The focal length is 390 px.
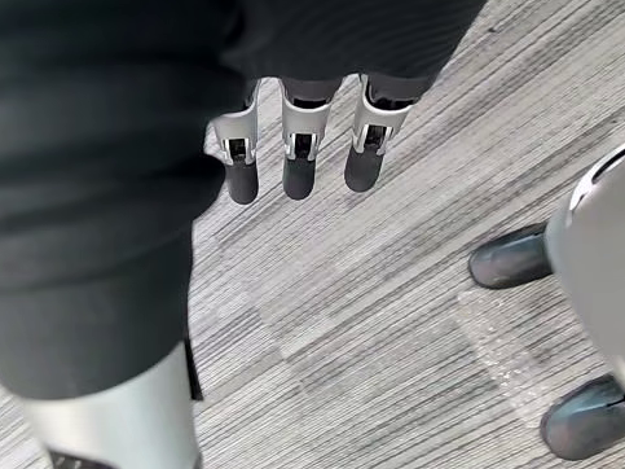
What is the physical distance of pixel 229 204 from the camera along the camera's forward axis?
0.67 meters

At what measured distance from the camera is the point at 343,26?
0.07 metres

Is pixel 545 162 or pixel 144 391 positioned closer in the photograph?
pixel 144 391

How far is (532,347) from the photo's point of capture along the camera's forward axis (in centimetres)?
55.0

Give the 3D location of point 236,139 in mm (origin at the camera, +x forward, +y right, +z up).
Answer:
(154, -30, 38)

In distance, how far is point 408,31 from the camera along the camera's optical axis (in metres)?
0.08

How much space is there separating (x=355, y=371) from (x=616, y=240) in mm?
485

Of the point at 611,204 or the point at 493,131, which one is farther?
the point at 493,131

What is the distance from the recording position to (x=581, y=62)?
0.54 metres

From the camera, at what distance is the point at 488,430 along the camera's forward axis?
1.848ft

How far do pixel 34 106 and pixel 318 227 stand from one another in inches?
23.19

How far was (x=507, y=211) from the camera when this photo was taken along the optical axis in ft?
1.81

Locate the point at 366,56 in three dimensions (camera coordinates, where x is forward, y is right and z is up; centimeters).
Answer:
(8.7, 1.2, 3.9)

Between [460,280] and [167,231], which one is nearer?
[167,231]

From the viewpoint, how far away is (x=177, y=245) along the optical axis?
64 millimetres

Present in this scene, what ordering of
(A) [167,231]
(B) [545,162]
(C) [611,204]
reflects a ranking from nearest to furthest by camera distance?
1. (A) [167,231]
2. (C) [611,204]
3. (B) [545,162]

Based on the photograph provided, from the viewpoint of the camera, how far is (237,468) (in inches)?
25.71

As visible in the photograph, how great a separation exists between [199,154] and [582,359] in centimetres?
61.9

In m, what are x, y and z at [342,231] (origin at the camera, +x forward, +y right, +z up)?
(0.618, 0.046, 0.005)

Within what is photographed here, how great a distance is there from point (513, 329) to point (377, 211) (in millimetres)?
238

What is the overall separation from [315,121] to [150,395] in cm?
12.0

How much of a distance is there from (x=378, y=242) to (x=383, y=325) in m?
0.12

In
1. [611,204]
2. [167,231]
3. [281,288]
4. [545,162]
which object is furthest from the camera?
[281,288]
